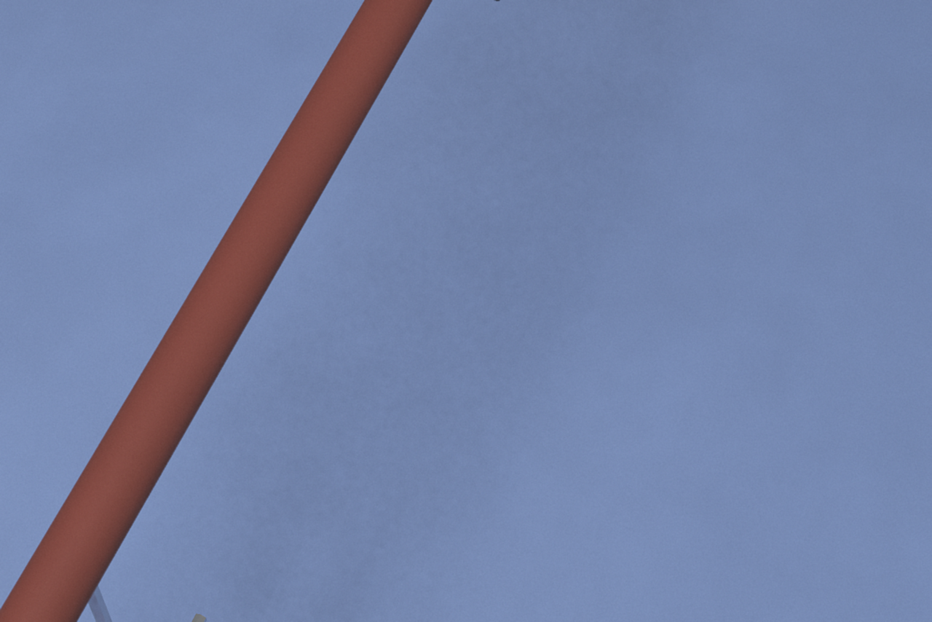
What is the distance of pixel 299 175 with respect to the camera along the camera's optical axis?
1.149ft

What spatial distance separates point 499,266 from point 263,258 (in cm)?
21.8

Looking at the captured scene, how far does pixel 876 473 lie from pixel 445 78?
20.7 centimetres

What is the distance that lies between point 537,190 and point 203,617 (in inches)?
8.56

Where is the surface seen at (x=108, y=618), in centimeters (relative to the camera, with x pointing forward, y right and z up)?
(34.2, -7.5, -6.4)

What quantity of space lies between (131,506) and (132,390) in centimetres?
2.5

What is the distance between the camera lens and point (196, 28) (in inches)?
23.72

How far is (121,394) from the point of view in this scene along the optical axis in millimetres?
530

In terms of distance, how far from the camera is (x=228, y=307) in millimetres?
335

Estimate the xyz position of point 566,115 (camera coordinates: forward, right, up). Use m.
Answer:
(0.583, 0.036, 0.070)

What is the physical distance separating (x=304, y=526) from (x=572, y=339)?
0.108 meters

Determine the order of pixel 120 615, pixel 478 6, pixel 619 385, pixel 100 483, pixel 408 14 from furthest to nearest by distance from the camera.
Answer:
pixel 478 6 → pixel 619 385 → pixel 120 615 → pixel 408 14 → pixel 100 483

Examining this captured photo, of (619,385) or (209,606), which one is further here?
(619,385)

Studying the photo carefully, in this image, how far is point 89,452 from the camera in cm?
52.0

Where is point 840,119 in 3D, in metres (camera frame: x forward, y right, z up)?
(0.581, 0.133, 0.068)

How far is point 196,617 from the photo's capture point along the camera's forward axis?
410 mm

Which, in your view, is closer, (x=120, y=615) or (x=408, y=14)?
(x=408, y=14)

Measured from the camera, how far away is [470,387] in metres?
0.531

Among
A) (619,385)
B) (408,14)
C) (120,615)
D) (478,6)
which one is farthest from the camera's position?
(478,6)

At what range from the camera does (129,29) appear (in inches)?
23.72

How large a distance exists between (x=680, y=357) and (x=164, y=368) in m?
0.246

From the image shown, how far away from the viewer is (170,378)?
326 mm
